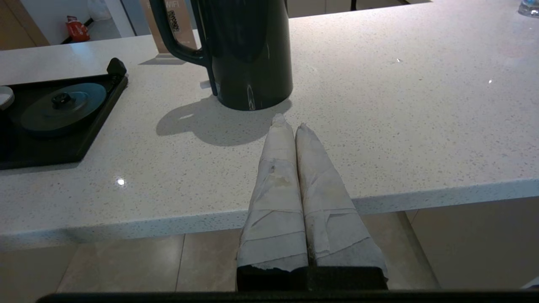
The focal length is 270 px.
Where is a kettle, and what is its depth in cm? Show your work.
Pixel: (248, 50)
Edges: (173, 55), (290, 55)
Apparent size = 290 - 173 = 117 px
True size ≈ 18.1 cm
Depth = focal length * true size / apparent size = 270 * 18.1 / 117 = 41.8 cm
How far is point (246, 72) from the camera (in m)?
0.403
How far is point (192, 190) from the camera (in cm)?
34.1
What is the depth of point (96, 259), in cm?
118.0
